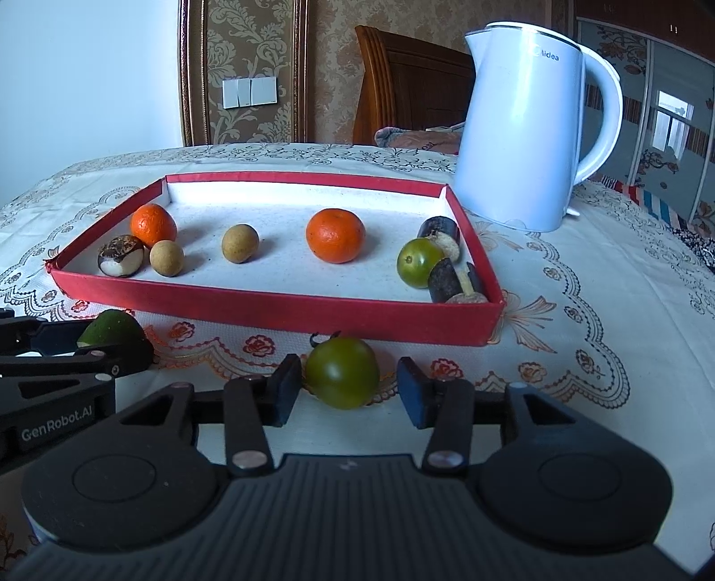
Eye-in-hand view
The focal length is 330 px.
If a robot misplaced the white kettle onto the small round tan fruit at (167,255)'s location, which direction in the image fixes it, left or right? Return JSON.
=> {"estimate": "right"}
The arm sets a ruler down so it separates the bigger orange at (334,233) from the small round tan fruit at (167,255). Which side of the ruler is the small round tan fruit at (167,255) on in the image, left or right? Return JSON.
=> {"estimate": "left"}
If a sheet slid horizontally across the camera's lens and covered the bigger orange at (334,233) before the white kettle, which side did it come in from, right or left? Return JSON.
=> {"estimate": "left"}
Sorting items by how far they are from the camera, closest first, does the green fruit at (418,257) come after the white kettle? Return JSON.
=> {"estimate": "no"}
